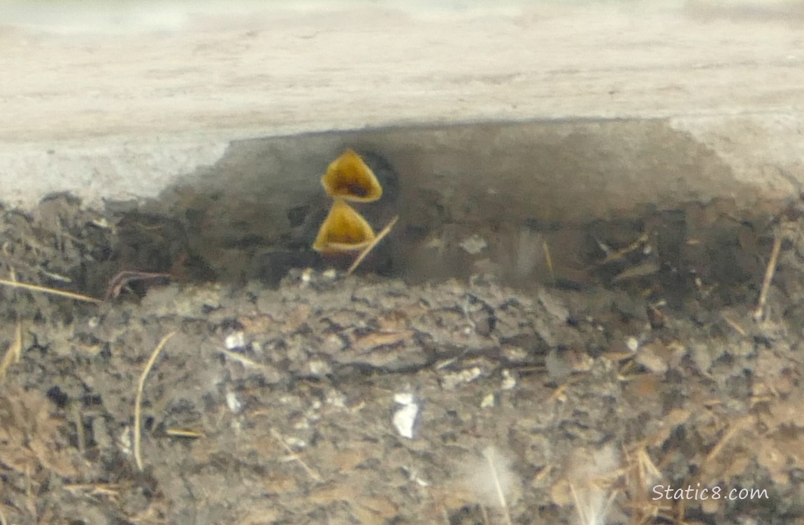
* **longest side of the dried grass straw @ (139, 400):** 3.2 cm
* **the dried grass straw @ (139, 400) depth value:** 31.5 cm
